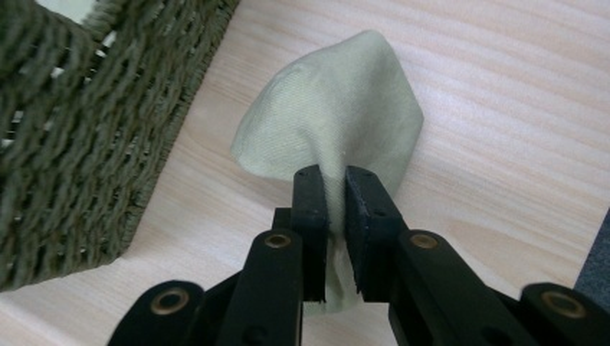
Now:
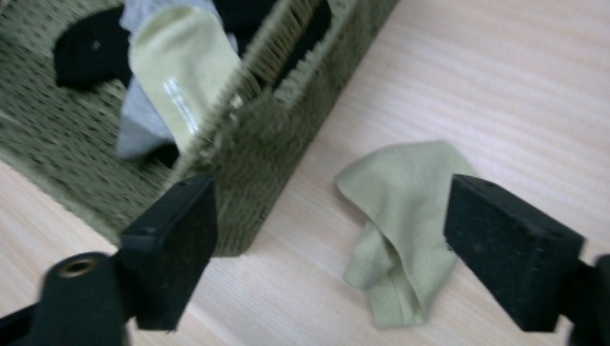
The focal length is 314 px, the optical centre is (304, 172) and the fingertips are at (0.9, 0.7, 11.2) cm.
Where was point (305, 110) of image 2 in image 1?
[154, 33]
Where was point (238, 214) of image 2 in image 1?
[71, 209]
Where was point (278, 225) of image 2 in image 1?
[164, 212]
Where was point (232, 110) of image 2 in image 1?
out of view
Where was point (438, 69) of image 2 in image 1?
out of view
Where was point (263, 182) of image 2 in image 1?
[106, 157]
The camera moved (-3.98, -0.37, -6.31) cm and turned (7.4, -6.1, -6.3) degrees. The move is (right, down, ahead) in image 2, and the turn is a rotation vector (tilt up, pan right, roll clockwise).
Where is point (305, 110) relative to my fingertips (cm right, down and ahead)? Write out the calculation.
In image 1: (154, 33)
Lens distortion: small
With the camera's turn undone = (154, 33) rotated by (-7.4, 6.1, 6.3) degrees = (212, 71)
Disparity in x = 212 - 305 = -93 px
Pixels from centre = 212 - 304 = -92 px
Depth = (focal length · move right - pixels from centre · move ahead) / disparity = (314 · (-3.98) - (-92) · (-6.31)) / (-93) = (-1249.72 - 580.52) / (-93) = -1830.24 / (-93) = 19.7 cm
Right of the camera = (x - centre x) · depth / focal length = (305 - 304) · 19.7 / 314 = 0.1 cm
Down from the camera = (y - centre y) · depth / focal length = (110 - 172) · 19.7 / 314 = -3.9 cm
Offset = (right, down, depth) - fingertips = (0.1, -3.9, 19.7) - (0.9, 0.7, 11.2) = (-0.8, -4.6, 8.5) cm
Is that point where the fingertips would close? no
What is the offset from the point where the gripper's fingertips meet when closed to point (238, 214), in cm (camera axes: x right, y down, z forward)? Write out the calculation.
In image 1: (71, 209)
Lens distortion: small
With the camera's turn undone = (71, 209) rotated by (-7.4, 6.1, 6.3) degrees = (111, 224)
Disparity in x = 111 - 238 = -127 px
Pixels from centre = 111 - 304 = -193 px
Depth = (focal length · move right - pixels from centre · move ahead) / disparity = (314 · (-3.98) - (-193) · (-6.31)) / (-127) = (-1249.72 - 1217.83) / (-127) = -2467.55 / (-127) = 19.4 cm
Right of the camera = (x - centre x) · depth / focal length = (238 - 304) · 19.4 / 314 = -4.1 cm
Down from the camera = (y - centre y) · depth / focal length = (214 - 172) · 19.4 / 314 = 2.6 cm
Offset = (right, down, depth) - fingertips = (-4.1, 2.6, 19.4) - (0.9, 0.7, 11.2) = (-5.0, 1.9, 8.2) cm
Is that point where the fingertips would close? no
